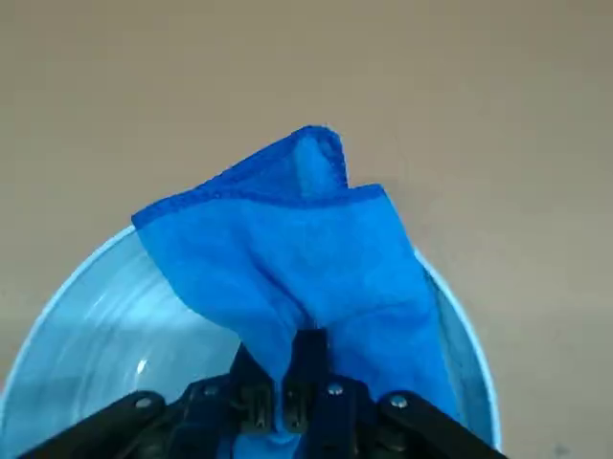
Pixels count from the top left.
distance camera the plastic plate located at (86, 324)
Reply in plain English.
Depth: 6.4in.
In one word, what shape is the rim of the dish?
Round
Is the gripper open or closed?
Closed on the cloth
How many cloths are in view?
Just one
